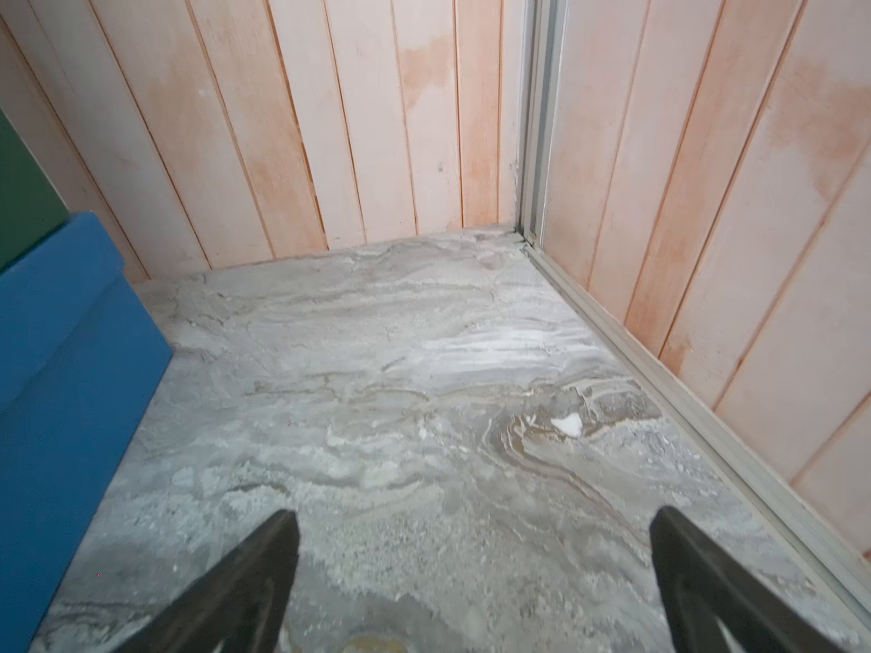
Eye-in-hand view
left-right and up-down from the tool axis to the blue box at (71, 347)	25.1 centimeters to the left / 2.5 centimeters down
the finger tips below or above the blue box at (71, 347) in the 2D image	below
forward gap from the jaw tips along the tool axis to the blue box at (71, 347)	12.9 centimeters
